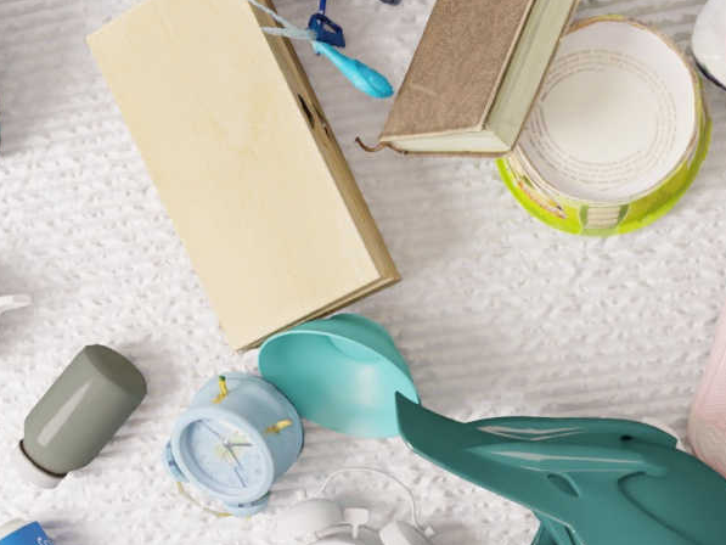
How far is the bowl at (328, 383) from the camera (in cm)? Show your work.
Edges: (259, 373), (411, 373)
Actual size ≈ 10.7 cm
Size in the image = 411 − 259 = 152 px
Focal length ≈ 1120 px
Distance from the camera = focal length × actual size ÷ size in the image = 1120 × 10.7 ÷ 152 = 78.8 cm
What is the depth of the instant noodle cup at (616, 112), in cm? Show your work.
Edges: (666, 36), (561, 231)
Actual size ≈ 14.5 cm
Size in the image = √((666 − 561)² + (231 − 36)²) = 221 px
Distance from the camera = focal length × actual size ÷ size in the image = 1120 × 14.5 ÷ 221 = 73.5 cm
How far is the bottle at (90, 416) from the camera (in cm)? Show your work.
Edges: (127, 358), (28, 480)
Actual size ≈ 11.8 cm
Size in the image = √((127 − 28)² + (480 − 358)²) = 157 px
Distance from the camera = focal length × actual size ÷ size in the image = 1120 × 11.8 ÷ 157 = 84.2 cm
